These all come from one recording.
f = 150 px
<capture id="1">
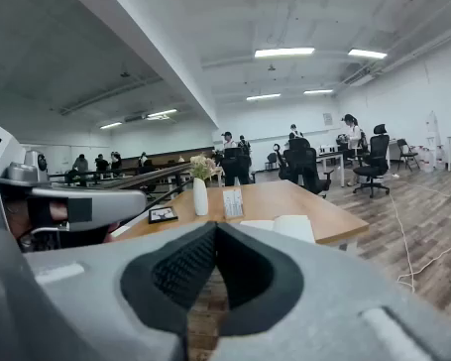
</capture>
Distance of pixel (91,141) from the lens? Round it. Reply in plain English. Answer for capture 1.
Around 16 ft.
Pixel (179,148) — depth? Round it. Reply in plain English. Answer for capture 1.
About 19 ft.
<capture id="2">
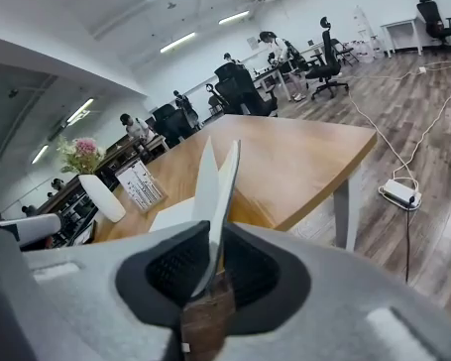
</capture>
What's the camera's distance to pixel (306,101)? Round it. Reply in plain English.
It's about 8 ft away.
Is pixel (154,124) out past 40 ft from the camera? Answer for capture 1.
No
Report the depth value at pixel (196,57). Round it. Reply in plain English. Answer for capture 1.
9 ft or so.
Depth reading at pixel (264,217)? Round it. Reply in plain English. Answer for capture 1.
Depth: 2 ft.
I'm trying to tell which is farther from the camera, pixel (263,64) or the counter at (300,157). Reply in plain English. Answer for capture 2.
Pixel (263,64).
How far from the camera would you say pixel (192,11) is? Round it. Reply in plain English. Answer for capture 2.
That's 8 ft.
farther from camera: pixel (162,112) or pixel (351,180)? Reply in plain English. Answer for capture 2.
Pixel (162,112) sits farther back.
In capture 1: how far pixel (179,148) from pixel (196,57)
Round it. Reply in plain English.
12 ft or so.
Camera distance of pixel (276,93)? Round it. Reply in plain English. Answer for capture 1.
The camera is 16 ft from pixel (276,93).
